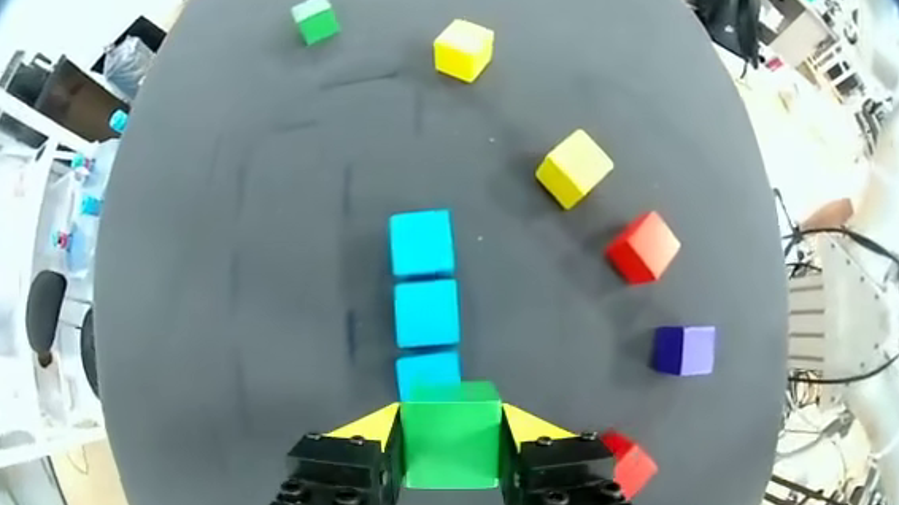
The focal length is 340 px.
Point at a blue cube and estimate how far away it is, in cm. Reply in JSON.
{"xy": [426, 307], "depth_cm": 16.1}
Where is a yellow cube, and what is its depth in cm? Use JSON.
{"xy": [578, 164], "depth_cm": 16.9}
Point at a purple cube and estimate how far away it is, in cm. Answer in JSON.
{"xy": [683, 350], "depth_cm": 15.9}
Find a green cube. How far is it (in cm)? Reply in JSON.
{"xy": [316, 21], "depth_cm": 19.2}
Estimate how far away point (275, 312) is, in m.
0.190
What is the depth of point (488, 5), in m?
0.220
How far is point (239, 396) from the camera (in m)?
0.184
